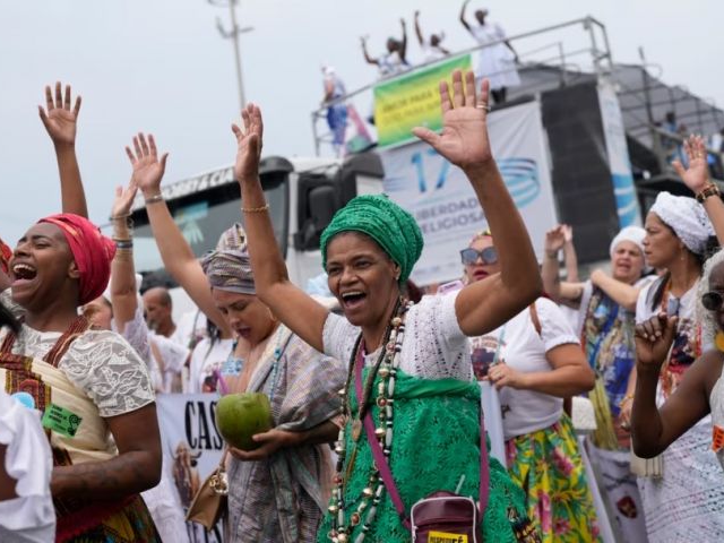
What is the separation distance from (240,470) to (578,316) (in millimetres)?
3861

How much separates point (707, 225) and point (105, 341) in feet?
11.1

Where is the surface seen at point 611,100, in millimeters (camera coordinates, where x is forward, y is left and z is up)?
(14876, -3805, 2614)

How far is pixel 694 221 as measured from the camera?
16.7 ft

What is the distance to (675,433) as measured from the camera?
11.7 ft

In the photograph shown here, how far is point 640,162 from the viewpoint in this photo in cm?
1822

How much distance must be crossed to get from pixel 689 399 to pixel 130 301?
2407 mm

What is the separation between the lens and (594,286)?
21.7ft

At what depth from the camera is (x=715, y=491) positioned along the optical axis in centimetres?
462

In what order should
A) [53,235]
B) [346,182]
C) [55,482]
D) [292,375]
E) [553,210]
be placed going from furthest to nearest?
1. [553,210]
2. [346,182]
3. [292,375]
4. [53,235]
5. [55,482]

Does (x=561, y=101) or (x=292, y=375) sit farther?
(x=561, y=101)

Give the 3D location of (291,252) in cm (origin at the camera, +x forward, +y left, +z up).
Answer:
(1027, 75, 20)

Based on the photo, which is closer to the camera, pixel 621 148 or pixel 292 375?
pixel 292 375

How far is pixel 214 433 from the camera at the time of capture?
540 cm

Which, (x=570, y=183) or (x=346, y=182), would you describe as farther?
(x=570, y=183)

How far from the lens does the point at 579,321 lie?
7000 millimetres

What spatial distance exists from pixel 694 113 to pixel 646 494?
18.5m

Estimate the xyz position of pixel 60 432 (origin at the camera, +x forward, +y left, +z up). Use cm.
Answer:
(288, 89, -48)

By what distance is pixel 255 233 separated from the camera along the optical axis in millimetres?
3493

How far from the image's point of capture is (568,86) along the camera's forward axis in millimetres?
15015

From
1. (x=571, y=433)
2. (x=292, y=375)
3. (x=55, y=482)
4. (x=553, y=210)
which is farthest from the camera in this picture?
(x=553, y=210)

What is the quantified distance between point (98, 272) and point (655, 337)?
1918mm

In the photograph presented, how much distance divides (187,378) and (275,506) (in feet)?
10.5
